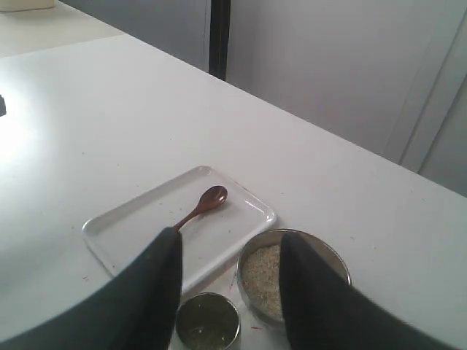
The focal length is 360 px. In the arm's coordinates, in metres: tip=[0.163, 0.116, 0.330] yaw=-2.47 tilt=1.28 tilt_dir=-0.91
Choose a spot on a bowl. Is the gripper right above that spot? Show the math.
Bowl: pixel (271, 237)
Going straight down, the gripper lands: below the picture
Gap right in the picture ≈ 0.068 m
Gap up in the picture ≈ 0.256 m
Picture right, in the arm's axes = (cos(yaw), sin(yaw)) = (cos(-2.47), sin(-2.47)) = (-0.783, -0.622)
Picture up, in the arm's axes = (-sin(yaw), cos(yaw)) = (0.622, -0.783)
Move = gap right × picture right + gap up × picture up = 0.068 × (-0.783, -0.622) + 0.256 × (0.622, -0.783) = (0.106, -0.243) m
Goal = tip + move = (0.163, 0.116) + (0.106, -0.243) = (0.269, -0.127) m
Distance to move = √(0.106² + (-0.243)²) = 0.265 m
Lined up (within 0.02 m)? 0.265 ≥ 0.02, so no
